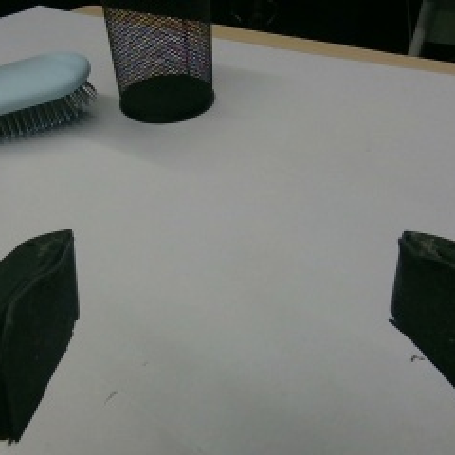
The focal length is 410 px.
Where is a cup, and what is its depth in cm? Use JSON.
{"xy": [158, 29], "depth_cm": 28.6}
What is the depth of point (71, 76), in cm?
31.2
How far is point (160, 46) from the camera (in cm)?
29.4
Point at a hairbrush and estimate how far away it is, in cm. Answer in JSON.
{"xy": [27, 97], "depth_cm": 30.3}
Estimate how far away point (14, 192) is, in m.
0.28
